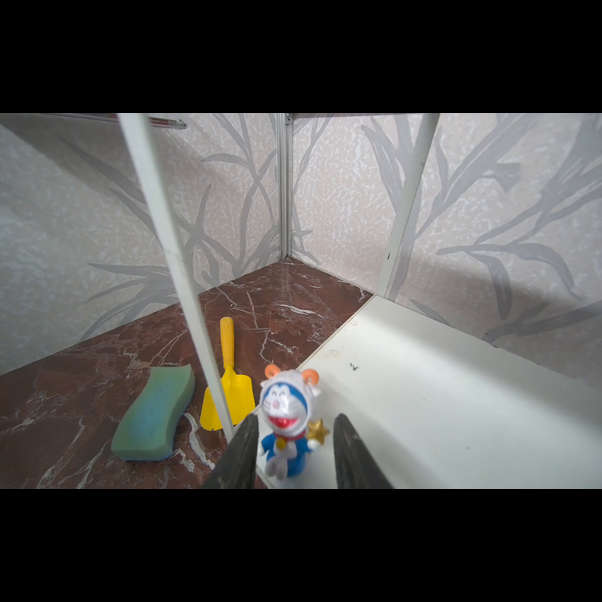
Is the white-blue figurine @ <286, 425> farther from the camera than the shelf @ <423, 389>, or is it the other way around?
shelf

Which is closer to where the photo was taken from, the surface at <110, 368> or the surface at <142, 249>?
surface at <110, 368>

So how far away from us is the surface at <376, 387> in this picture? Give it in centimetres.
15.3

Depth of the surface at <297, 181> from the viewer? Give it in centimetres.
64.0

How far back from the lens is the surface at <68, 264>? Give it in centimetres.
40.3

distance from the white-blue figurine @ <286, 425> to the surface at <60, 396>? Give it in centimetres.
42.2

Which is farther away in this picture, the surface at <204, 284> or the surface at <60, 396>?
surface at <204, 284>

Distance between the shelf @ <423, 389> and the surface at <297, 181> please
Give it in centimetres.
63.7

